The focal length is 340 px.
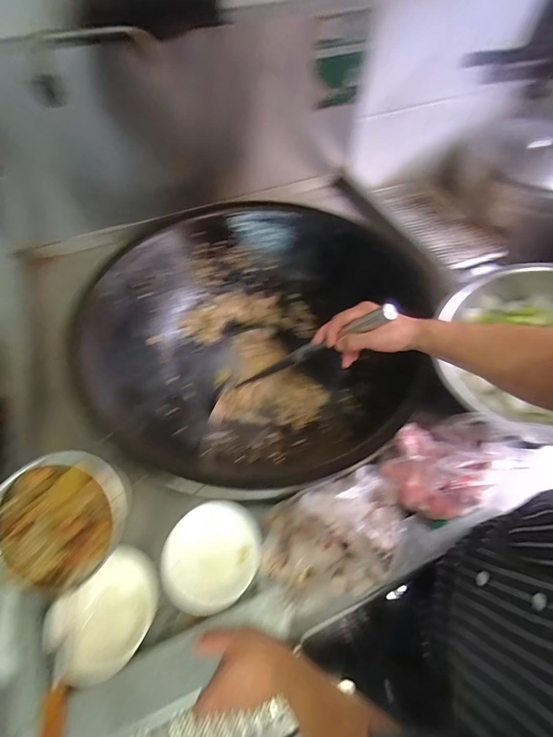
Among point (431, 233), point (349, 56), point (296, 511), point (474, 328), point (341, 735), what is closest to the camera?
point (341, 735)

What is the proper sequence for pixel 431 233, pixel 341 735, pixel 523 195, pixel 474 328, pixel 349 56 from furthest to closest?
pixel 431 233 > pixel 523 195 > pixel 349 56 > pixel 474 328 > pixel 341 735

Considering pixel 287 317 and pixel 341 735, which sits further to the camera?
pixel 287 317

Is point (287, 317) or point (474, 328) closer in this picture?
point (474, 328)

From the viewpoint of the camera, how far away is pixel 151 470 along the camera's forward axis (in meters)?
0.651

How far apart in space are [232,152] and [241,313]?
510mm

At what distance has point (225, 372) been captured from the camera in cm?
98.5

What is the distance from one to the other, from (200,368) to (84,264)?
1.638ft

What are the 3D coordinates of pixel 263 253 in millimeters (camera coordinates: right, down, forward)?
(-42, -363, 1072)

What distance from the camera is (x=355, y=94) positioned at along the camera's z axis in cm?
101.8

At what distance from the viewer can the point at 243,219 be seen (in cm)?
102.2

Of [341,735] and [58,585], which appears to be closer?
[341,735]

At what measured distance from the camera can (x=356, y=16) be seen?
79.2cm

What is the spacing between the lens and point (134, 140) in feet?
3.571

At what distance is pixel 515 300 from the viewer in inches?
29.44

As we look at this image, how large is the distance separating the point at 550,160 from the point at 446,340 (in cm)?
121.5

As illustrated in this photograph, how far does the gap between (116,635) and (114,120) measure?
4.306 feet

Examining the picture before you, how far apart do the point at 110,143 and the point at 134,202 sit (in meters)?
0.198

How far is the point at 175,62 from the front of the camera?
864 millimetres

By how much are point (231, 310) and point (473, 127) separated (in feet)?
4.163

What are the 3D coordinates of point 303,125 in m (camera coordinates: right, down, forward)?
(0.107, -0.959, 1.339)

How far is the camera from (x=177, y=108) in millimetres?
974

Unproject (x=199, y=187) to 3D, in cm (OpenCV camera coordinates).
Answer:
(-26.4, -62.4, 117.1)
